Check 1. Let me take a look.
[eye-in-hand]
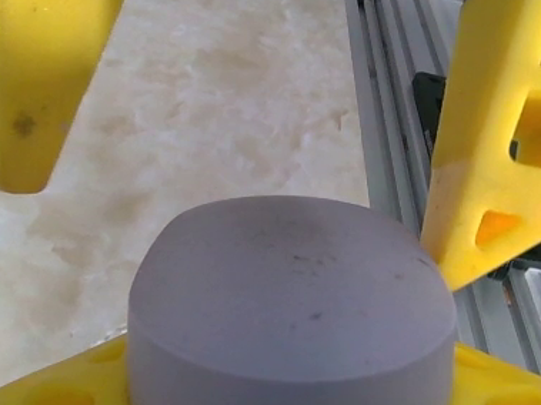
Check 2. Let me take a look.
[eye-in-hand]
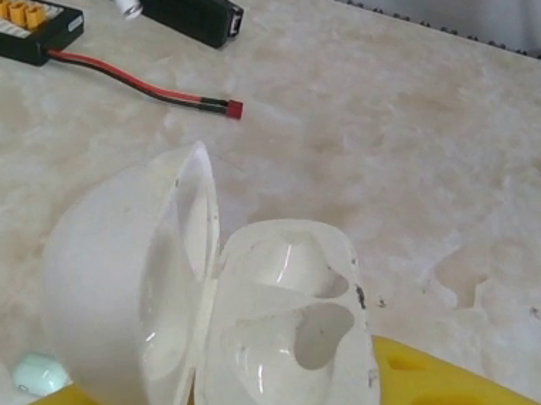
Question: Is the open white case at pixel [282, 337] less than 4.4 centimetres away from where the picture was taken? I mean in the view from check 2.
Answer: no

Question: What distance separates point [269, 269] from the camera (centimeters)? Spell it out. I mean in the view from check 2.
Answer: eight centimetres

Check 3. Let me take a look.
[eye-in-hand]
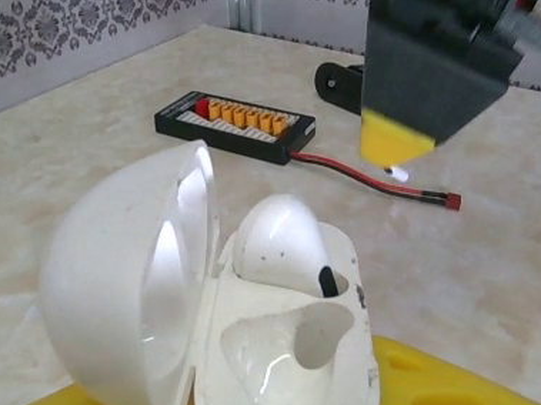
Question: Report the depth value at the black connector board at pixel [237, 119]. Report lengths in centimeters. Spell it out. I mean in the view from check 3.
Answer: fifty-two centimetres

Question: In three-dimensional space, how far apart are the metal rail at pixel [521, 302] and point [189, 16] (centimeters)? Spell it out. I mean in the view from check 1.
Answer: thirty-four centimetres

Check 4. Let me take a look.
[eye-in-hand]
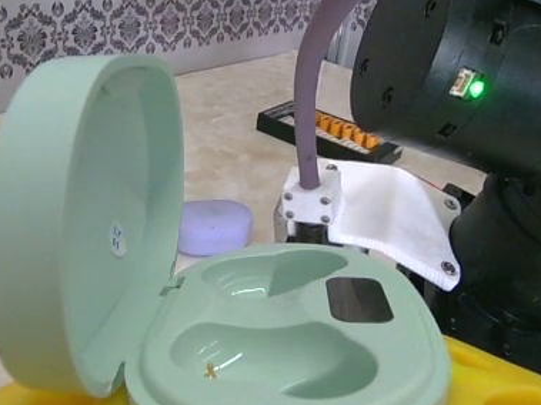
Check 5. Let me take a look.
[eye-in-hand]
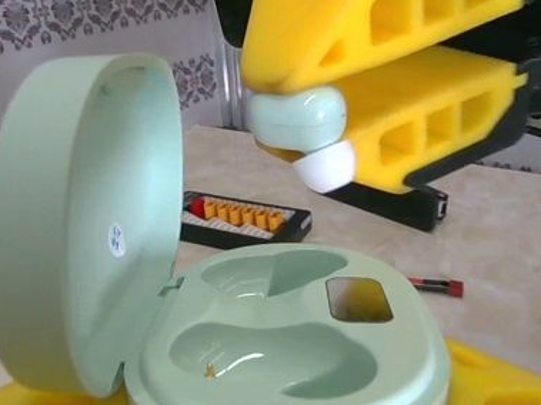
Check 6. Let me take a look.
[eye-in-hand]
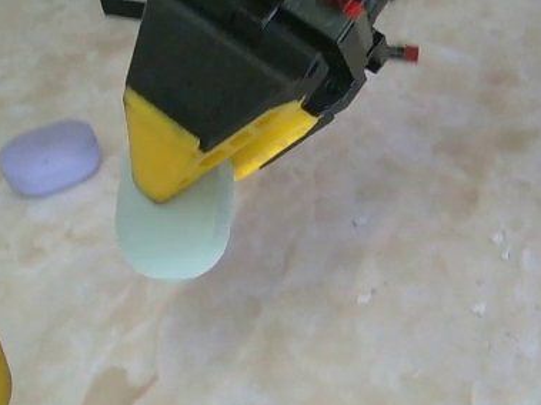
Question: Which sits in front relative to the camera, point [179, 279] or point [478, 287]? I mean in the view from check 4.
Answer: point [179, 279]

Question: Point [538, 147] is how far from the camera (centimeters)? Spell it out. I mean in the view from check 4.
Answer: sixteen centimetres

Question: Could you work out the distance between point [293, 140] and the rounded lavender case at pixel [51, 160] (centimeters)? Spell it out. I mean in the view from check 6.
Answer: eighteen centimetres

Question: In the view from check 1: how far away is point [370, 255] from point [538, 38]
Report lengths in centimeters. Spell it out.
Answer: three centimetres

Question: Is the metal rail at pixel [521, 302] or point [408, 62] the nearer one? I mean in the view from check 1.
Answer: the metal rail at pixel [521, 302]

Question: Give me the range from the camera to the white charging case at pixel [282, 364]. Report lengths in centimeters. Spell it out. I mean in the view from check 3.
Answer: seven centimetres

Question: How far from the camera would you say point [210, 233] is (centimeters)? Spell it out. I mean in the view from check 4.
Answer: thirty-eight centimetres

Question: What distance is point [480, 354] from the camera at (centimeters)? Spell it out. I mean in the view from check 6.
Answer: twenty-six centimetres

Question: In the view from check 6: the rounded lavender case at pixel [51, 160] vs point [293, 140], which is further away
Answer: the rounded lavender case at pixel [51, 160]

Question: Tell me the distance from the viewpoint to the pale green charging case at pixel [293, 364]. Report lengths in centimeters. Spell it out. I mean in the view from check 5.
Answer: seven centimetres

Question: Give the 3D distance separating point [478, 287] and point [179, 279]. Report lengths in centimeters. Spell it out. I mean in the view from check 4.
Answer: sixteen centimetres

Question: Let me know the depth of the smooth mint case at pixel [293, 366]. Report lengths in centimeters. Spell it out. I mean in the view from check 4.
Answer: seven centimetres

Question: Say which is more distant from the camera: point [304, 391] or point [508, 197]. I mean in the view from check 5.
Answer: point [508, 197]

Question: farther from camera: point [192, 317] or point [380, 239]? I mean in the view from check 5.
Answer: point [380, 239]

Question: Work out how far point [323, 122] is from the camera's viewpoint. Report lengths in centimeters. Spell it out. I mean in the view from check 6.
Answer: twenty-three centimetres

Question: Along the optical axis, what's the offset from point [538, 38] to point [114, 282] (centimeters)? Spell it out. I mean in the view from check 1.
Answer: twenty-two centimetres

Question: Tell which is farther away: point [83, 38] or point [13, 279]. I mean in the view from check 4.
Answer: point [83, 38]

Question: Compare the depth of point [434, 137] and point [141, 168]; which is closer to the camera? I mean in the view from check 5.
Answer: point [141, 168]

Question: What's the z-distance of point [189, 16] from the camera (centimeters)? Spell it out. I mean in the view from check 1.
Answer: forty-seven centimetres

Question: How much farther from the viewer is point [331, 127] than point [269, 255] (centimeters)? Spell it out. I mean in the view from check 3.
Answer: forty-seven centimetres

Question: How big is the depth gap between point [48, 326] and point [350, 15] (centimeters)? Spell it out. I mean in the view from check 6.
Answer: twelve centimetres

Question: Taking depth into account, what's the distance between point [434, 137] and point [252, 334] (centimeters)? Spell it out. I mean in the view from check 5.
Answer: nine centimetres

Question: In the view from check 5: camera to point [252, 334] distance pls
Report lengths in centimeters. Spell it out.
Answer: seven centimetres

